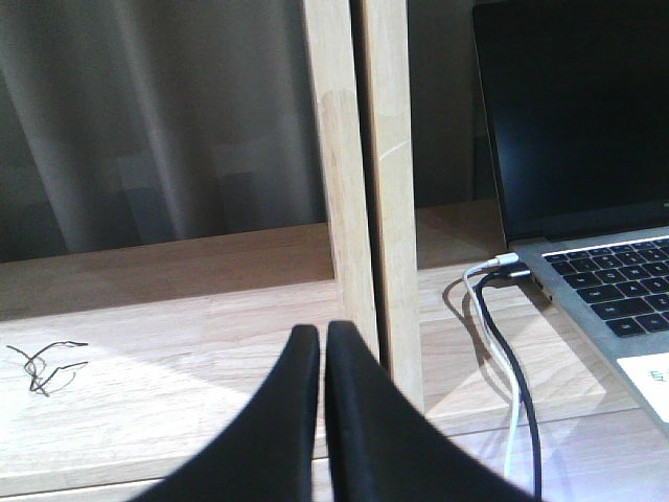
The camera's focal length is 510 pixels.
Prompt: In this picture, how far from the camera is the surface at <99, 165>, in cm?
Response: About 62.5 cm

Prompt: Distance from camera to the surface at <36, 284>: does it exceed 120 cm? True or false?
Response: False

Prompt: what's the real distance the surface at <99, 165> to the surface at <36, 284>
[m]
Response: About 0.167 m

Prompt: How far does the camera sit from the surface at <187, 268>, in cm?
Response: About 52.2 cm

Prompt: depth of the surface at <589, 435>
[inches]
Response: About 13.1 in

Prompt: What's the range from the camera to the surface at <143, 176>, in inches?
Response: About 25.1 in

